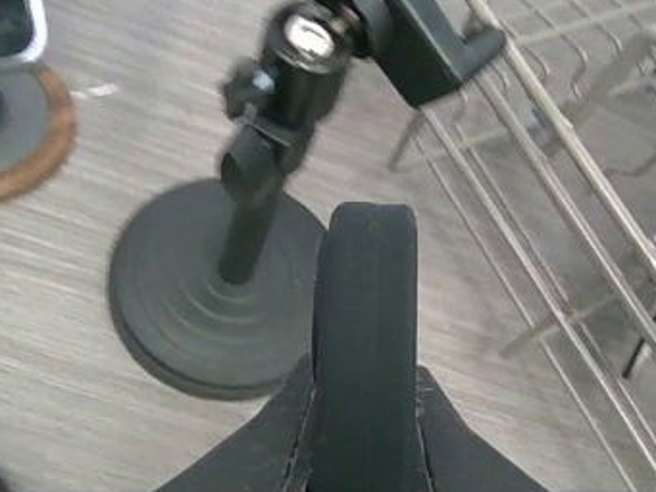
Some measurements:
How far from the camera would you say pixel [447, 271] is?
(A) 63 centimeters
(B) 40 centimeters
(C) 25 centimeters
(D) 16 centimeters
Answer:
B
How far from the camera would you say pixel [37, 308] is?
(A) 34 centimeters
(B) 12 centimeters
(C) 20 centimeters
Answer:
A
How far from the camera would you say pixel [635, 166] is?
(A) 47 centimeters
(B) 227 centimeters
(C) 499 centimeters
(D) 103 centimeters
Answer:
A
